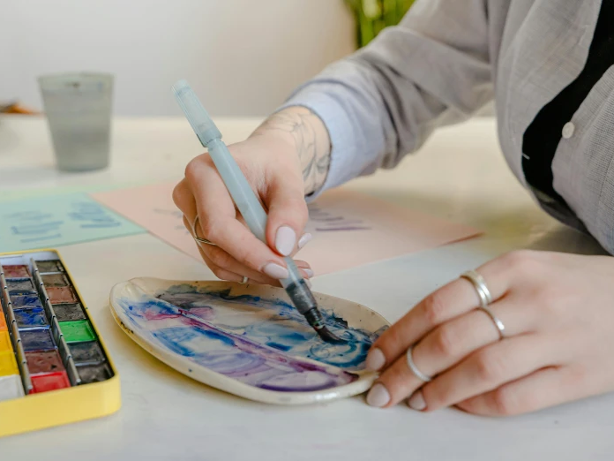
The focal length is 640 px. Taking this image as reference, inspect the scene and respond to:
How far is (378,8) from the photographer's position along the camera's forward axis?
2.18 m

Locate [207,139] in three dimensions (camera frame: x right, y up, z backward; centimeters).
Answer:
(-7, 7, -46)

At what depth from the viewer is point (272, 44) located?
7.59 feet

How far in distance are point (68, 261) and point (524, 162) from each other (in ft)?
1.38

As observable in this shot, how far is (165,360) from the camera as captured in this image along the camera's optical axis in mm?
368

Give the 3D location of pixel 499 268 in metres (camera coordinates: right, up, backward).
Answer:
(0.11, -0.02, -0.36)

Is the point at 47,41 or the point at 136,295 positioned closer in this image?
the point at 136,295

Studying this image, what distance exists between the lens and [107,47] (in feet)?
7.13

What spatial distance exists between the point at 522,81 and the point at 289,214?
282 mm

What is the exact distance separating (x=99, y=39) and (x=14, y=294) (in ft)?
6.37

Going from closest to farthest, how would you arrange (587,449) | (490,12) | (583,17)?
1. (587,449)
2. (583,17)
3. (490,12)

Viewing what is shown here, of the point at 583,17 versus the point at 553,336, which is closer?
the point at 553,336

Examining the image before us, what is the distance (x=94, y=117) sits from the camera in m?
0.85

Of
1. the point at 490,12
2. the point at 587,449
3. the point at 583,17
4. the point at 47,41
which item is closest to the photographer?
the point at 587,449

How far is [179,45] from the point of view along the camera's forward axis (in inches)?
88.5

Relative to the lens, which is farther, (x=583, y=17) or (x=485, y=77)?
(x=485, y=77)

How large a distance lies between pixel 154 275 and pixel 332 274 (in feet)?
0.47

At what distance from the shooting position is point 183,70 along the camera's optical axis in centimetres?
228

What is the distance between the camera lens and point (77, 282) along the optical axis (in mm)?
499

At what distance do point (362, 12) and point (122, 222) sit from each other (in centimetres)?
180

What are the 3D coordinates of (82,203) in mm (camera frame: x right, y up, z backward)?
(-251, 30, -713)

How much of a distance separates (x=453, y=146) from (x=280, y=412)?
2.47 ft

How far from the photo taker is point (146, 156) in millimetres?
929
